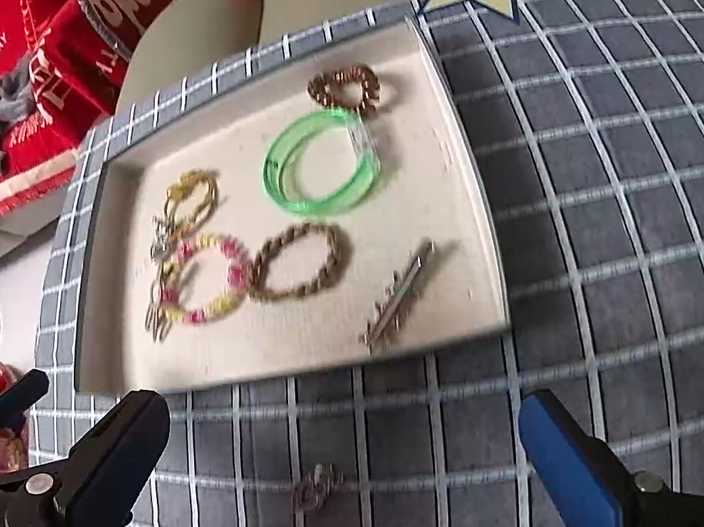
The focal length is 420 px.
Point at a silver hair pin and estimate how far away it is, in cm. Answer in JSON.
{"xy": [381, 328], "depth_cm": 20.9}
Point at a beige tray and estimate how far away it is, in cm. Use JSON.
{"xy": [427, 194], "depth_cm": 22.5}
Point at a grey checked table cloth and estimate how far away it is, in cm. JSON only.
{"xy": [697, 252], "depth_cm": 15.6}
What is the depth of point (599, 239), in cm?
18.1
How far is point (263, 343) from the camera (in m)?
0.237
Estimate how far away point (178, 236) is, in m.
0.287
